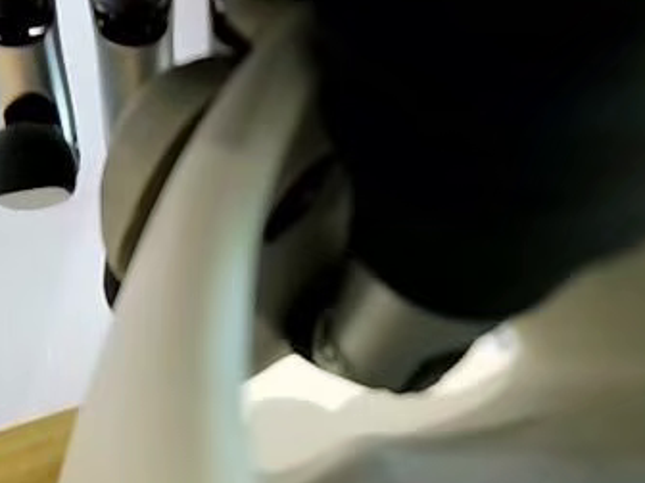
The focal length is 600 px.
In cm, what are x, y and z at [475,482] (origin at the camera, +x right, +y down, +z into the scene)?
(3.9, 6.4, 16.1)

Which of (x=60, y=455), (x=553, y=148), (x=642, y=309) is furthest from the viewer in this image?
(x=642, y=309)

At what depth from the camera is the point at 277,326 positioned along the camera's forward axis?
80 mm

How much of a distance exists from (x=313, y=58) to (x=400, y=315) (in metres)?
0.032

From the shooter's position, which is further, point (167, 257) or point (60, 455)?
point (60, 455)

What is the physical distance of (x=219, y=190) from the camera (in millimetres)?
62

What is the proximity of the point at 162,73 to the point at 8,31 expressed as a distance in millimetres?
48

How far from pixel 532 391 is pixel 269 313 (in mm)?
133

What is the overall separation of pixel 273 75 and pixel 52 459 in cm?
9.5

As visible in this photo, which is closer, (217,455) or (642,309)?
(217,455)

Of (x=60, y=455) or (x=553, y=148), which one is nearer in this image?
(x=553, y=148)

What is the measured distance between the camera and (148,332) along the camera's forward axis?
0.201 ft

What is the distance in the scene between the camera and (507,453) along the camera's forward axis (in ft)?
0.554

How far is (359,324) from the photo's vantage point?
79 mm

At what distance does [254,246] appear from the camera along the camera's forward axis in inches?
2.54

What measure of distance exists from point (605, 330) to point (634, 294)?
14 mm

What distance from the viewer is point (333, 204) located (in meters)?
0.075

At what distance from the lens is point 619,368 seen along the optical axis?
0.181 meters

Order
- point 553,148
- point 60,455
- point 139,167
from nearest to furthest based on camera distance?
1. point 553,148
2. point 139,167
3. point 60,455

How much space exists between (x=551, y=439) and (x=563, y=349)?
2.6cm

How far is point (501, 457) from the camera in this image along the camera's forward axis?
0.168 metres

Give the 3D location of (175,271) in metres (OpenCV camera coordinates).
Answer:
(-0.016, 0.003, 0.062)

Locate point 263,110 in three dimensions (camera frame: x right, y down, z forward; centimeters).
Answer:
(-0.7, -1.4, 6.5)
